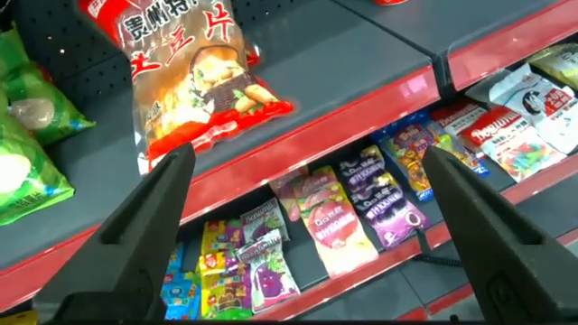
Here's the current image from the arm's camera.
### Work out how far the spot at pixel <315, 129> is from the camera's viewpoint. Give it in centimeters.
I'd say 32 centimeters.

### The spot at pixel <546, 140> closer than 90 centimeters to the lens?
Yes

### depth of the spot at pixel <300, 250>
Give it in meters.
About 0.68 meters.

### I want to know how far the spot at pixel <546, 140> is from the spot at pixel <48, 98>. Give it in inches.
38 inches or so.

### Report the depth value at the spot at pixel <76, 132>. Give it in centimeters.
Looks like 46 centimeters.

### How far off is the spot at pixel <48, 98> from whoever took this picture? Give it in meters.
0.45 meters.

